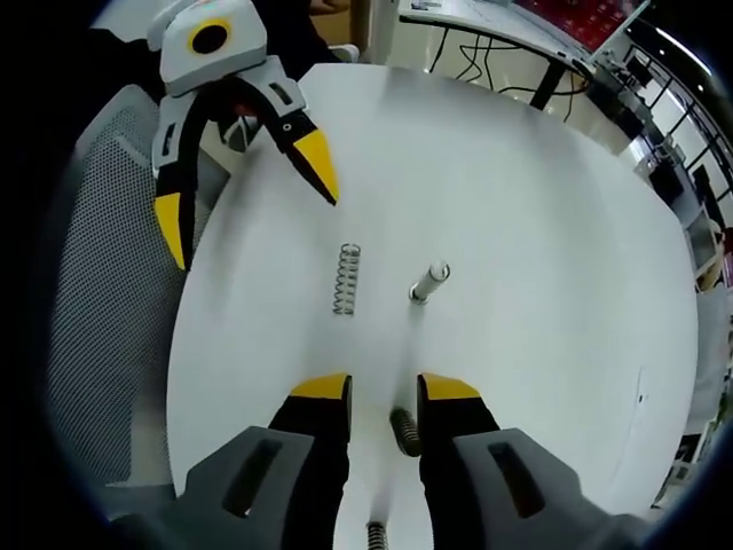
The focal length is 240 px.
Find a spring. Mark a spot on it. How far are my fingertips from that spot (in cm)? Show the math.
Where the fingertips would meet: pixel (383, 381), depth ~ 12.5 cm
Spring: pixel (347, 274), depth ~ 18.7 cm
Forward = object depth - fingertip depth = 18.7 - 12.5 = 6.2 cm
Right of the fingertips ~ -2.6 cm
Down from the fingertips ~ -5.9 cm
Straight-line distance = sqrt(forward**2 + right**2 + down**2) = sqrt(6.2**2 + (-2.6)**2 + (-5.9)**2) = 8.9 cm
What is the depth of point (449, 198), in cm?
21.5
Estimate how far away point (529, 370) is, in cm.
16.5
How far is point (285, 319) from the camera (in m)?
0.174
